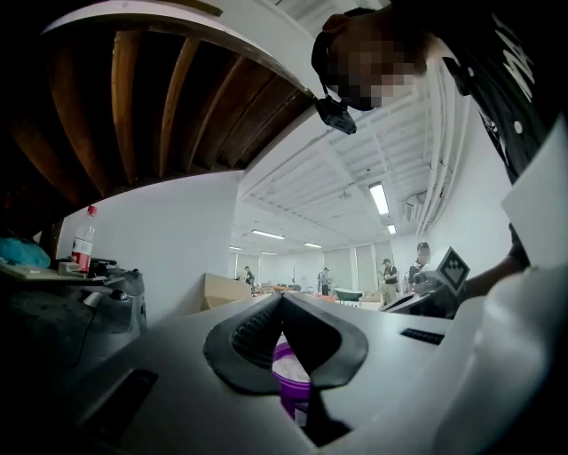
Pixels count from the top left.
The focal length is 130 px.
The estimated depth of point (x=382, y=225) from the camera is 3.448 meters.
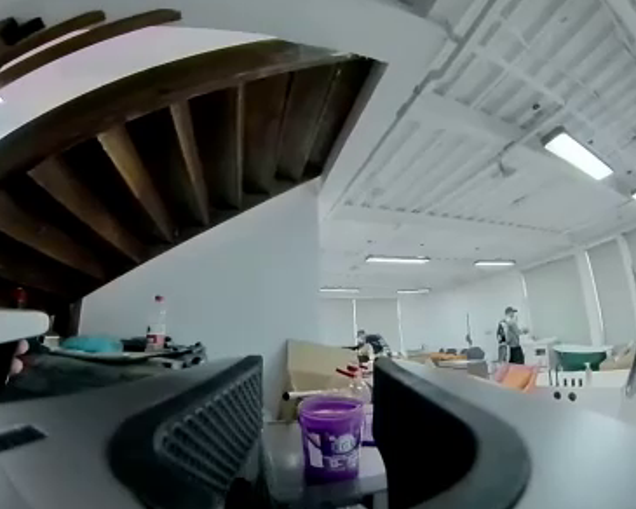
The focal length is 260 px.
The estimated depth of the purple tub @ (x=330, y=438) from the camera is 0.541 meters.
